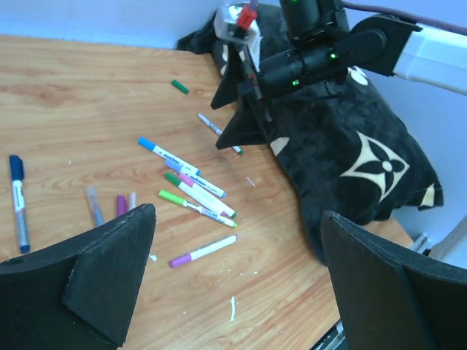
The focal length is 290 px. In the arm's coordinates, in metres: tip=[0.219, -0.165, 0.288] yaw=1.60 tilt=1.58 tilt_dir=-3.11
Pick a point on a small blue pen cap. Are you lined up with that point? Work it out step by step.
Small blue pen cap: at (17, 168)
Going straight down, the gripper lands at: (133, 327)
Offset right in the picture: about -0.200 m
Offset up in the picture: about 0.165 m
Picture right, in the arm's axes = (cos(yaw), sin(yaw)) = (cos(1.60), sin(1.60)) = (-0.029, 1.000)
Picture up, in the arm's axes = (-sin(yaw), cos(yaw)) = (-1.000, -0.029)
Move = offset right * picture right + offset up * picture up = -0.200 * (-0.029, 1.000) + 0.165 * (-1.000, -0.029) = (-0.159, -0.205) m
Goal = tip + move = (0.219, -0.165) + (-0.159, -0.205) = (0.060, -0.370) m
Length of the move = sqrt((-0.159)^2 + (-0.205)^2) = 0.259 m
Lined up (within 0.02 m)? 0.259 >= 0.02, so no
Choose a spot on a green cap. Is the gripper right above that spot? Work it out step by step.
Green cap: at (164, 195)
Going straight down, the gripper lands at: (133, 327)
Offset right in the picture: about -0.002 m
Offset up in the picture: about 0.192 m
Picture right, in the arm's axes = (cos(yaw), sin(yaw)) = (cos(1.60), sin(1.60)) = (-0.029, 1.000)
Picture up, in the arm's axes = (-sin(yaw), cos(yaw)) = (-1.000, -0.029)
Move = offset right * picture right + offset up * picture up = -0.002 * (-0.029, 1.000) + 0.192 * (-1.000, -0.029) = (-0.192, -0.008) m
Goal = tip + move = (0.219, -0.165) + (-0.192, -0.008) = (0.027, -0.173) m
Length of the move = sqrt((-0.192)^2 + (-0.008)^2) = 0.192 m
Lined up (within 0.02 m)? 0.192 >= 0.02, so no
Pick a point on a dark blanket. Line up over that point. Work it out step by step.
Dark blanket: at (352, 162)
Going straight down, the gripper lands at: (133, 327)
Offset right in the picture: about 0.287 m
Offset up in the picture: about 0.275 m
Picture right, in the arm's axes = (cos(yaw), sin(yaw)) = (cos(1.60), sin(1.60)) = (-0.029, 1.000)
Picture up, in the arm's axes = (-sin(yaw), cos(yaw)) = (-1.000, -0.029)
Move = offset right * picture right + offset up * picture up = 0.287 * (-0.029, 1.000) + 0.275 * (-1.000, -0.029) = (-0.283, 0.279) m
Goal = tip + move = (0.219, -0.165) + (-0.283, 0.279) = (-0.064, 0.114) m
Length of the move = sqrt((-0.283)^2 + 0.279^2) = 0.397 m
Already lined up (within 0.02 m)? 0.397 >= 0.02, so no
